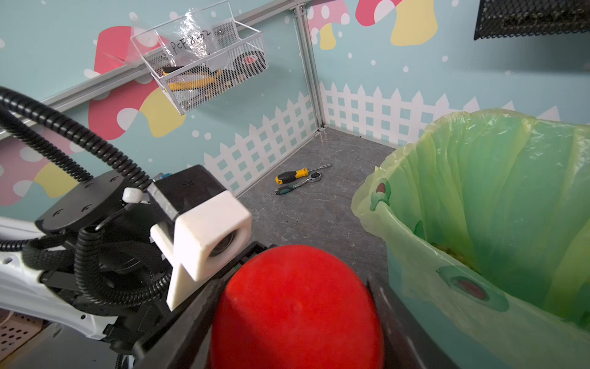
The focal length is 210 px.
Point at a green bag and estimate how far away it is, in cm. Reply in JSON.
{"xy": [480, 195], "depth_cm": 29.2}
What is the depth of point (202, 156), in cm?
66.5
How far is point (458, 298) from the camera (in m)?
0.18
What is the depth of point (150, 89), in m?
0.53
